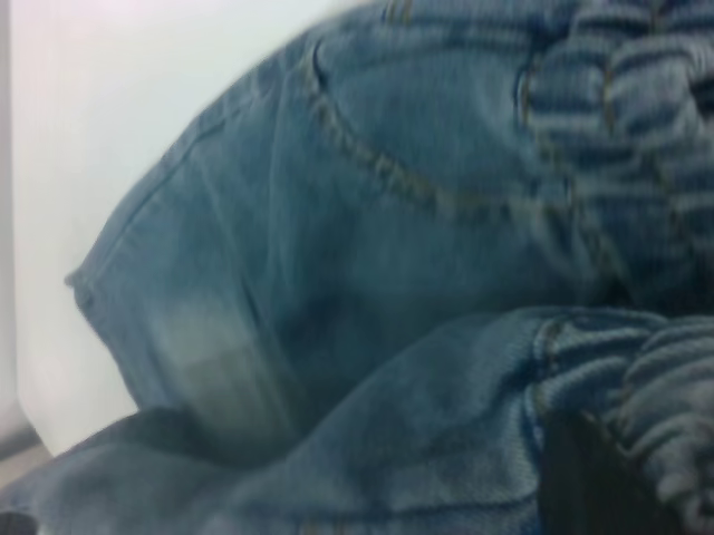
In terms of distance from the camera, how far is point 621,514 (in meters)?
0.088

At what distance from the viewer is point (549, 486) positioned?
0.389 feet

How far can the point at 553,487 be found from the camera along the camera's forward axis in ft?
0.379

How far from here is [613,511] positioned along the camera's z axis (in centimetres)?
8.9

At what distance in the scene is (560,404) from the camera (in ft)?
0.405
